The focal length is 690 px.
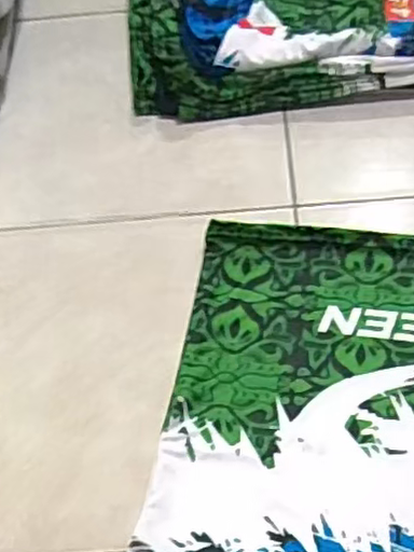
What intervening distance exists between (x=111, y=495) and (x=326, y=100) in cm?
55.1

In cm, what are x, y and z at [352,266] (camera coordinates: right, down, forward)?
(16.0, -0.9, 76.4)

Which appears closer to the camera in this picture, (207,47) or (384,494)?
(384,494)

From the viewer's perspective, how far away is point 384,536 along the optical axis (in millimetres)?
595

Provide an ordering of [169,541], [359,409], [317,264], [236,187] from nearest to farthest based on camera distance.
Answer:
[169,541], [359,409], [317,264], [236,187]

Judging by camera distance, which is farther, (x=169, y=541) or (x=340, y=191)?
(x=340, y=191)

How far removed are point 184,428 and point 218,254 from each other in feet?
0.674

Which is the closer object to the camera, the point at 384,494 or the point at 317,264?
the point at 384,494

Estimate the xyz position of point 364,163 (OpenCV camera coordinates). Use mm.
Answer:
(193, -135, 861)

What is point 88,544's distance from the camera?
63.3cm

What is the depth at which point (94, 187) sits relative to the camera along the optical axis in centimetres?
89.0

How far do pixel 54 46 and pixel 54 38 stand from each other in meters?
0.015

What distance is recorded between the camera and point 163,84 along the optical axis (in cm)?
91.6

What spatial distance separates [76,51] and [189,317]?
1.511 feet

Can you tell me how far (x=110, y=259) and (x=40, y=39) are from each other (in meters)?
0.390

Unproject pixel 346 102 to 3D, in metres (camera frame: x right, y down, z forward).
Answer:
(0.179, -0.217, 0.911)

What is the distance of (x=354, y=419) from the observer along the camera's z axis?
0.664 meters

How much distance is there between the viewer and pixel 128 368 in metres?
0.733

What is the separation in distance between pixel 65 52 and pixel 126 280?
389 mm

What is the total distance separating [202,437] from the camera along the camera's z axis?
0.669 m

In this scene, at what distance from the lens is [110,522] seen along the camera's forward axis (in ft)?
2.099

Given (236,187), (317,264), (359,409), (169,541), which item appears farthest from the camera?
(236,187)

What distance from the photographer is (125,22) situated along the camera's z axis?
101.8cm
